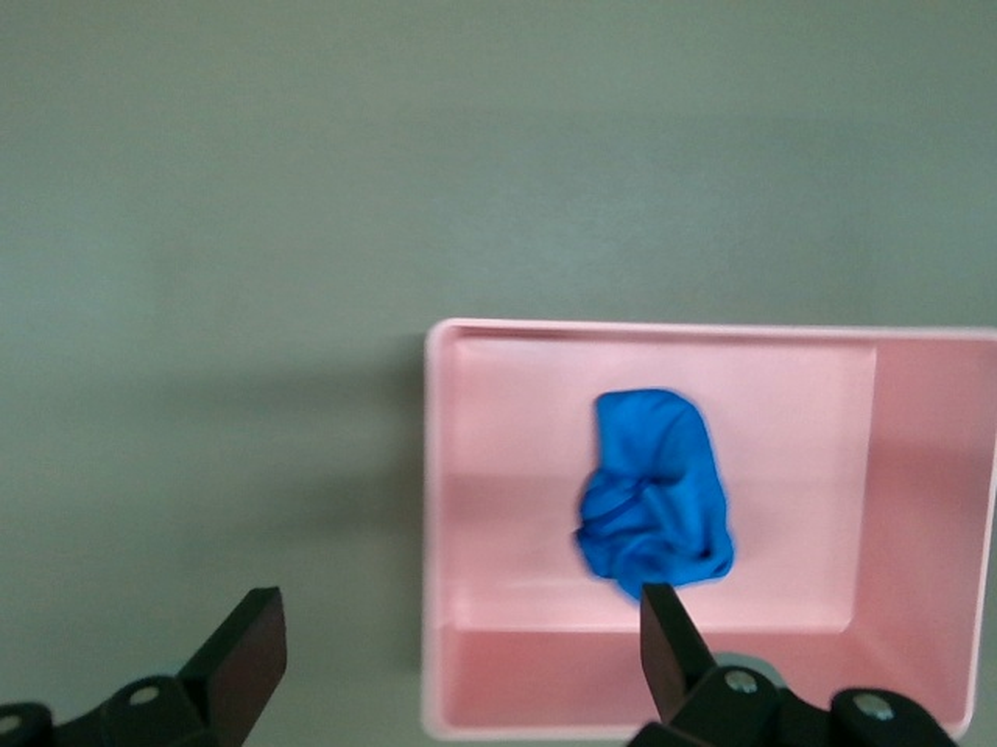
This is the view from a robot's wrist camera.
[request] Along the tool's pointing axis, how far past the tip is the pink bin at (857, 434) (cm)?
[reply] 26.1 cm
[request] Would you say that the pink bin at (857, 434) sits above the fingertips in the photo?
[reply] yep
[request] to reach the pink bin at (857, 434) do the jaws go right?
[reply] yep
